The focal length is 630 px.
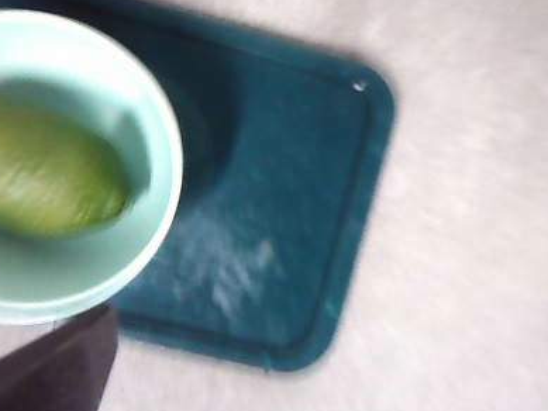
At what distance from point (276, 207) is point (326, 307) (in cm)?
5.6

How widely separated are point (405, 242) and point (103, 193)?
0.147 metres

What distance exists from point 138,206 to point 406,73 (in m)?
0.143

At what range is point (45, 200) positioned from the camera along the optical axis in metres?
0.273

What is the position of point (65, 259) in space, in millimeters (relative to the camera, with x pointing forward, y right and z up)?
(291, -89, -23)

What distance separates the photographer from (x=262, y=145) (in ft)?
1.022

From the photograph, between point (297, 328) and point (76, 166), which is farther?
point (297, 328)

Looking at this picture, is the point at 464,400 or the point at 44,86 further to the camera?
the point at 464,400

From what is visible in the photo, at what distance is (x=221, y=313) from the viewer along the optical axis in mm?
321

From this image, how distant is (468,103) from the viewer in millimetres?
314

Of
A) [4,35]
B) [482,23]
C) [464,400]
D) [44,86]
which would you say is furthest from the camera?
[464,400]

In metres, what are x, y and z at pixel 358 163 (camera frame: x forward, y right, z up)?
(0.312, 0.042, 0.021)

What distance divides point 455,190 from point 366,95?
0.069 metres

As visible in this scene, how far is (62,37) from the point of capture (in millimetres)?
260

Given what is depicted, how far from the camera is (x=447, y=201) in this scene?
320 mm

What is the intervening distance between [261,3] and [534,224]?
0.180m

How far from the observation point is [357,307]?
1.069ft

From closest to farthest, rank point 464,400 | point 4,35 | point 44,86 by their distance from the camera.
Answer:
point 4,35, point 44,86, point 464,400

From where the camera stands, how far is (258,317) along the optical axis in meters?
0.322

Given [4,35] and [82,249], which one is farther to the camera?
[82,249]

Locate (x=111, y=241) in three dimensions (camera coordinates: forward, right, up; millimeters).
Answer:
(290, -70, -15)

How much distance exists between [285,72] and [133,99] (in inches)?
2.89

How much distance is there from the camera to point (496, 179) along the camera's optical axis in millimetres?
319
